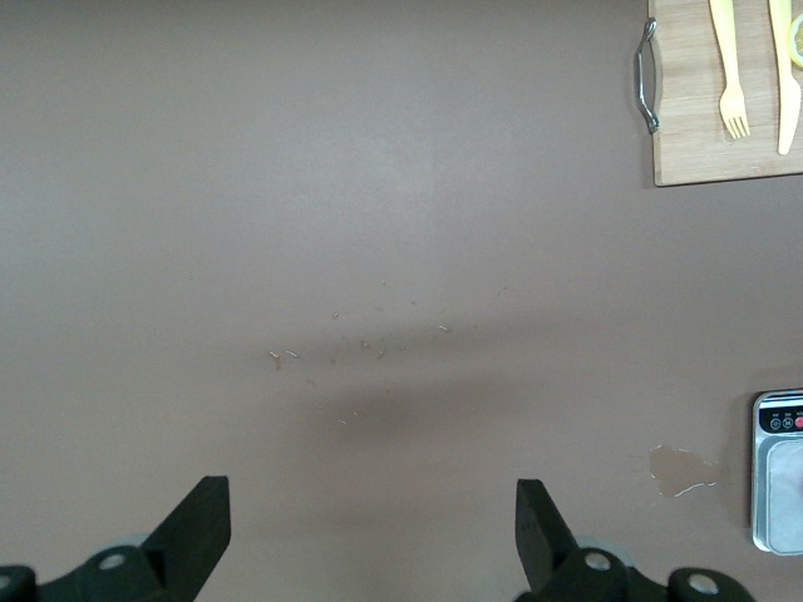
the spill at 681,470 maximum length (cm) = 8.8
gripper opening for the spill at 681,470 (cm) = 5.5
